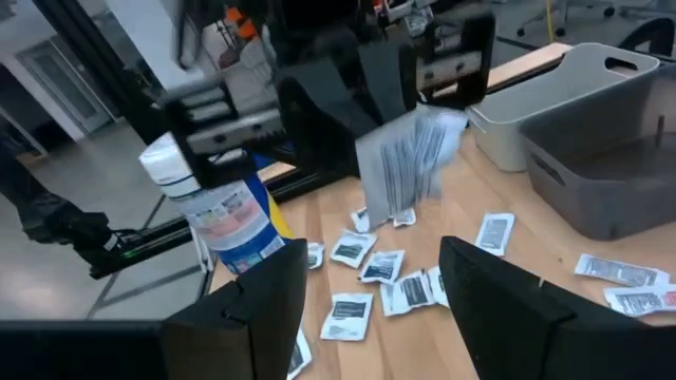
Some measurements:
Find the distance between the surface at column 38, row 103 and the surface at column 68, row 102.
32.0 centimeters
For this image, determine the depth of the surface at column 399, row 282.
37.7 centimeters
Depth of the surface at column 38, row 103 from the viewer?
458.6 centimeters
